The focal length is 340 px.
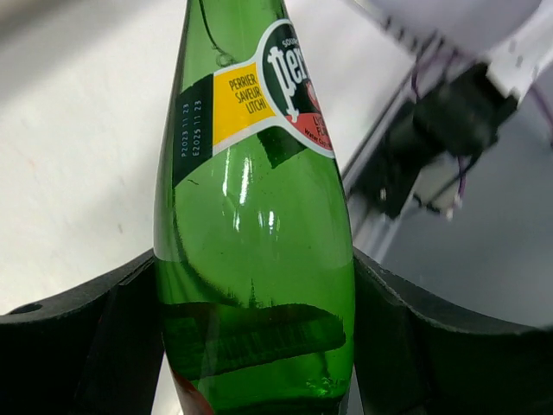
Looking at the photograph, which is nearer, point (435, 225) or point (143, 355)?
point (143, 355)

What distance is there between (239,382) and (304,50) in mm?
476

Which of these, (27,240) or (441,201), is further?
(441,201)

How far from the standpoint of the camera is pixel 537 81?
0.578m

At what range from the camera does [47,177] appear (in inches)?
12.31

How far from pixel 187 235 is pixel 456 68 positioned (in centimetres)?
64.3

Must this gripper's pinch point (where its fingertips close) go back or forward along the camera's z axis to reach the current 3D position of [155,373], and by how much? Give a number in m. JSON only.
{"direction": "back", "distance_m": 0.033}

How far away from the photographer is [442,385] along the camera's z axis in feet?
0.197

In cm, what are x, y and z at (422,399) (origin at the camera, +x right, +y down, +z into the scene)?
(3.0, 3.9, 6.8)

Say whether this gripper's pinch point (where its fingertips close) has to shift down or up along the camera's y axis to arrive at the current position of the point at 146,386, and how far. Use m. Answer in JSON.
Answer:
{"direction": "down", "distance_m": 0.039}

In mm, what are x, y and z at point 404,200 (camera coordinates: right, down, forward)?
(164, -12, 427)

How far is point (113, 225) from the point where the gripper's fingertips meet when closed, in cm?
22.3

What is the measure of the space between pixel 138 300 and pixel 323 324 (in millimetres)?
55

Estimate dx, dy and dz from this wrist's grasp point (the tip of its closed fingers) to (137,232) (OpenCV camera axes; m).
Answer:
(-0.126, 0.004, 0.174)

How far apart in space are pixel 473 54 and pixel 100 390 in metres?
0.729

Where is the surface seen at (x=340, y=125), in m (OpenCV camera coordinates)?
(0.088, -0.112, 0.453)

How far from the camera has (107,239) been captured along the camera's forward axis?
31.2 cm

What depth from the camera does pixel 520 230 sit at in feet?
1.650

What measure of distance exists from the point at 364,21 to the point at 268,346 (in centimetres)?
59.3

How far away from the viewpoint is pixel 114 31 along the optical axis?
386 mm

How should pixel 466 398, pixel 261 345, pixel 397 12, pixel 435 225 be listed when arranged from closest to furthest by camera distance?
pixel 466 398
pixel 261 345
pixel 435 225
pixel 397 12

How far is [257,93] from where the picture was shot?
0.089m

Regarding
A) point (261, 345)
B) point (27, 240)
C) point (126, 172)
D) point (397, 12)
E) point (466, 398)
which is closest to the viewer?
point (466, 398)

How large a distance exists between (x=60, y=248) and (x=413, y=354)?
0.315m

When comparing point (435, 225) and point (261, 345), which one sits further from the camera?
point (435, 225)

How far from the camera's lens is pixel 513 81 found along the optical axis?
330mm

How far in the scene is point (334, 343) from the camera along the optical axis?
0.095 m
